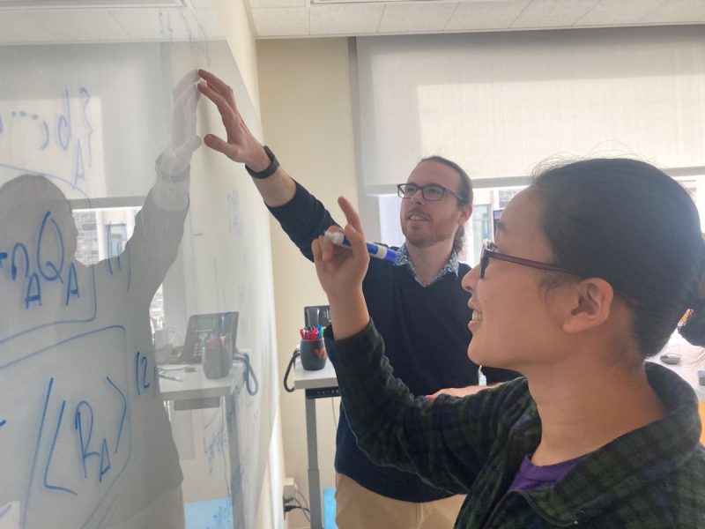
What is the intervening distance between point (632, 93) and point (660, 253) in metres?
2.72

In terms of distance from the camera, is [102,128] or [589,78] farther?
[589,78]

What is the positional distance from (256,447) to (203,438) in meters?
0.61

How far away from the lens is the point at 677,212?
0.60 m

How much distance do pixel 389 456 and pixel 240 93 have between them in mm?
1055

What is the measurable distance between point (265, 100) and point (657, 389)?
2.46 m

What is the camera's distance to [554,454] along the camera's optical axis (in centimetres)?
67

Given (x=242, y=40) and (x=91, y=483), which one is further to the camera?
(x=242, y=40)

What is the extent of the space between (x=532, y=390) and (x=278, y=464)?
5.99ft

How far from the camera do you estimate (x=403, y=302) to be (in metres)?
1.38

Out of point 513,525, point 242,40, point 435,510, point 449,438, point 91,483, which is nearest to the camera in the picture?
point 91,483

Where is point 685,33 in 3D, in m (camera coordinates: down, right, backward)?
(-1.35, 1.94, -2.80)

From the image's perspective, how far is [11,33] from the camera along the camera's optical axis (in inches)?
13.4

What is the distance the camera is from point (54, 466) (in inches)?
14.2

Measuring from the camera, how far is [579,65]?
2773mm

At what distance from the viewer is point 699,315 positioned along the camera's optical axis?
0.65m

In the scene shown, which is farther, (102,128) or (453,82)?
(453,82)

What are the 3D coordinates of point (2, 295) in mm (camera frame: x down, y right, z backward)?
(21, -231, -315)

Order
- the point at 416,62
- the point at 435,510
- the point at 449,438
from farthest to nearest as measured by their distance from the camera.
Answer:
the point at 416,62 > the point at 435,510 > the point at 449,438

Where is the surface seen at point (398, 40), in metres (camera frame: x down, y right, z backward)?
(-1.26, 0.26, -2.68)

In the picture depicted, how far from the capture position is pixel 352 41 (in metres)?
2.70

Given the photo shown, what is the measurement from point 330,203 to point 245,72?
3.34 feet

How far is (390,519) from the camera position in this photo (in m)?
1.33
